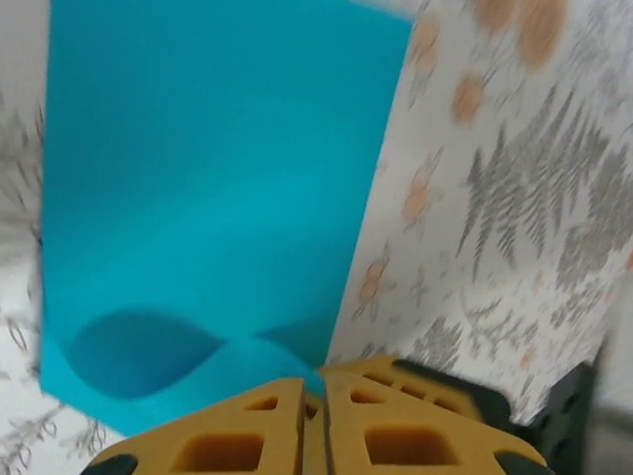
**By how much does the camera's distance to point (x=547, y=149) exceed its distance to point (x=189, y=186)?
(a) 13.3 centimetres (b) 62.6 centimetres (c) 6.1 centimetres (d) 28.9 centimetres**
(a) 13.3 centimetres

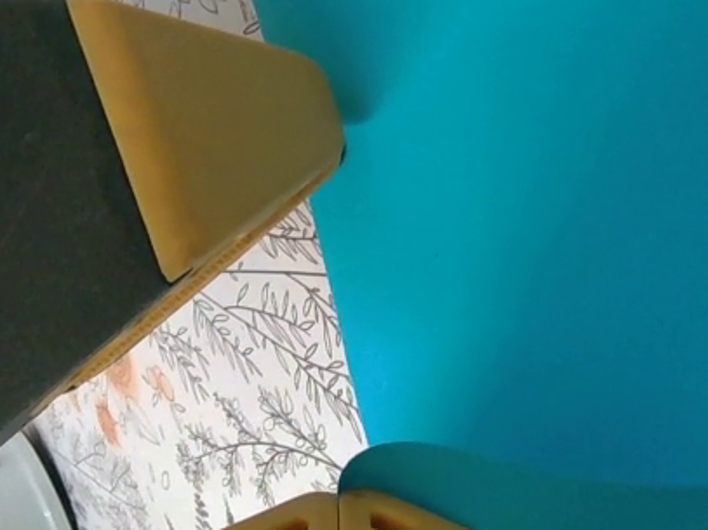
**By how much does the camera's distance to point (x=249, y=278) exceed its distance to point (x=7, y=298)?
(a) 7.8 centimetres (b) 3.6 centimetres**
(a) 7.8 centimetres

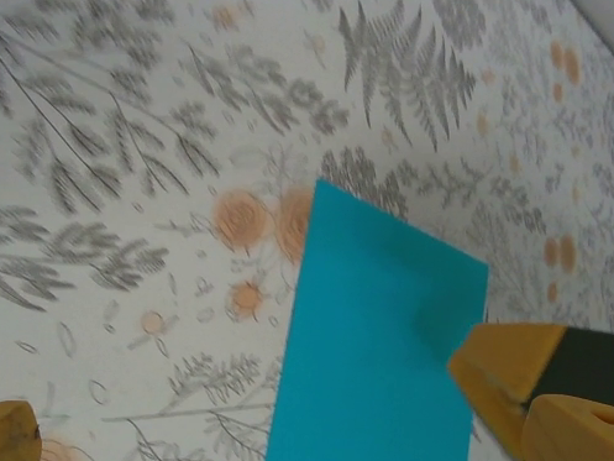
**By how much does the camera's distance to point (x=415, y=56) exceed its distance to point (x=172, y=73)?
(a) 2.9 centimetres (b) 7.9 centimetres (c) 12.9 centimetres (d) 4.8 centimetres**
(c) 12.9 centimetres

